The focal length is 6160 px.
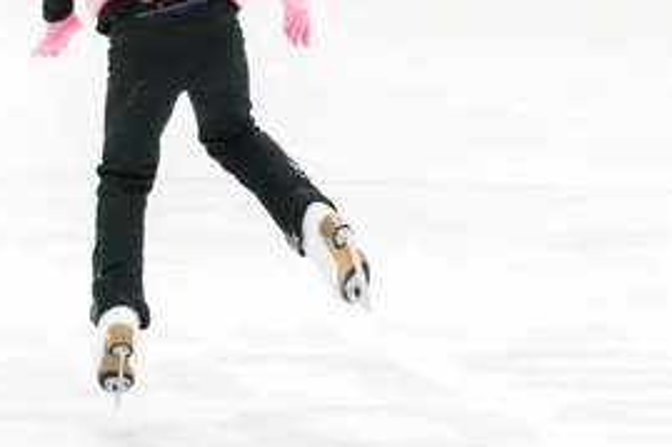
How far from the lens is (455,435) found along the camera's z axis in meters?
7.88

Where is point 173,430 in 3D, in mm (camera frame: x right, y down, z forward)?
(-208, 265, 7883)

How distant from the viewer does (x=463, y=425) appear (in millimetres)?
8006

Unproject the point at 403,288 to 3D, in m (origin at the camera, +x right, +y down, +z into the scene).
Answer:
(0.11, 0.11, 10.02)

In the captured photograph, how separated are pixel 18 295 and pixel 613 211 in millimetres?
2186

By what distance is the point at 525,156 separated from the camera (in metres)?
13.0

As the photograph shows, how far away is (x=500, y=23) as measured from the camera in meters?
17.8

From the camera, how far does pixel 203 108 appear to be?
8209 millimetres

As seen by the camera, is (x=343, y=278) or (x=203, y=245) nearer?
(x=343, y=278)

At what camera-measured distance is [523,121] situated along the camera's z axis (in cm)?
1409

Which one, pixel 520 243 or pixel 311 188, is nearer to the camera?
pixel 311 188

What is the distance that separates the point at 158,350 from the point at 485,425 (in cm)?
102

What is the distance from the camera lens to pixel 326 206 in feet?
27.4

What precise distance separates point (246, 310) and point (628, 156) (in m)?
3.59

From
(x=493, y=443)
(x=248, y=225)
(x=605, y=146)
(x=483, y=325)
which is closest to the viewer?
(x=493, y=443)

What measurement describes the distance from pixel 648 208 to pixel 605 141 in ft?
5.90

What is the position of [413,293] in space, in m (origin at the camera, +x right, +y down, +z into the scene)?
(0.12, 0.11, 9.94)

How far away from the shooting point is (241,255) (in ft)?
34.5

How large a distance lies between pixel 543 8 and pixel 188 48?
35.0 ft

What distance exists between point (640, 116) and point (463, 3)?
449 centimetres

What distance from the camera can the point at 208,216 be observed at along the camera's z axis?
1134 centimetres

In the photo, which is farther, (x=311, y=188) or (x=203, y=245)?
(x=203, y=245)

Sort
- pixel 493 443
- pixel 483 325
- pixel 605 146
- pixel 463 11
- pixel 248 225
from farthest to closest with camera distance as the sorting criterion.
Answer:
pixel 463 11 > pixel 605 146 > pixel 248 225 > pixel 483 325 > pixel 493 443
